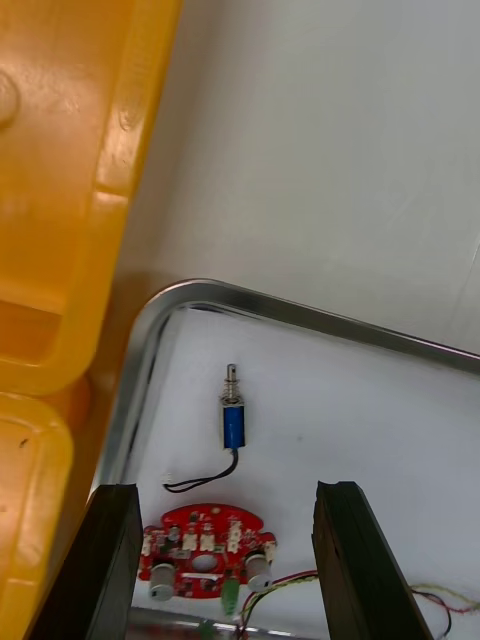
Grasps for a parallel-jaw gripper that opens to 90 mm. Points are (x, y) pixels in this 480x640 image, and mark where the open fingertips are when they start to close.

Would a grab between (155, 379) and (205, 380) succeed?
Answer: No

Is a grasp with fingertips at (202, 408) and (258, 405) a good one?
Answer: Yes

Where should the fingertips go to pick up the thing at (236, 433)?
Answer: [[200, 422], [259, 415]]

